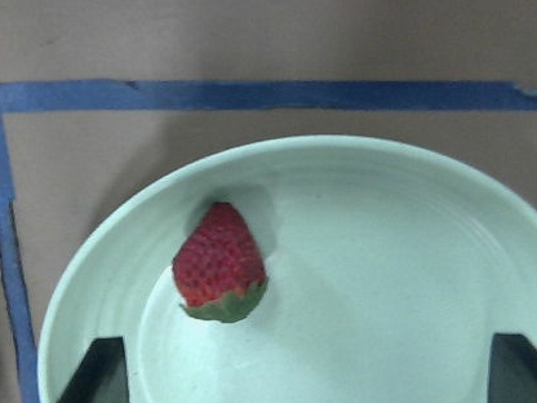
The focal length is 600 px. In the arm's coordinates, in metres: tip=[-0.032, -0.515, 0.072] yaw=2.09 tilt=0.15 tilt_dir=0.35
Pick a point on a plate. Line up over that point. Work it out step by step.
Plate: pixel (337, 401)
Where the gripper would land: (303, 255)
Offset right in the picture ≈ 0.013 m
Offset up in the picture ≈ -0.065 m
Picture right, in the arm's axes = (cos(yaw), sin(yaw)) = (cos(2.09), sin(2.09)) = (-0.496, 0.868)
Picture up, in the arm's axes = (-sin(yaw), cos(yaw)) = (-0.868, -0.496)
Move = offset right × picture right + offset up × picture up = 0.013 × (-0.496, 0.868) + (-0.065) × (-0.868, -0.496) = (0.050, 0.044) m
Goal = tip + move = (-0.032, -0.515) + (0.050, 0.044) = (0.018, -0.471) m
Length of the move = √(0.050² + 0.044²) = 0.067 m
Lined up before moving (within 0.02 m)? 0.067 ≥ 0.02, so no
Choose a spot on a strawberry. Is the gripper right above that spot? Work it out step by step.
Strawberry: pixel (220, 275)
Where the gripper would land: (303, 255)
Offset right in the picture ≈ -0.027 m
Offset up in the picture ≈ 0.005 m (as if seen from straight overhead; perspective puts the point's pixel below the landing spot)
Picture right, in the arm's axes = (cos(yaw), sin(yaw)) = (cos(2.09), sin(2.09)) = (-0.496, 0.868)
Picture up, in the arm's axes = (-sin(yaw), cos(yaw)) = (-0.868, -0.496)
Move = offset right × picture right + offset up × picture up = -0.027 × (-0.496, 0.868) + 0.005 × (-0.868, -0.496) = (0.009, -0.026) m
Goal = tip + move = (-0.032, -0.515) + (0.009, -0.026) = (-0.023, -0.541) m
Length of the move = √(0.009² + (-0.026)²) = 0.028 m
Lined up (within 0.02 m)? 0.028 ≥ 0.02, so no
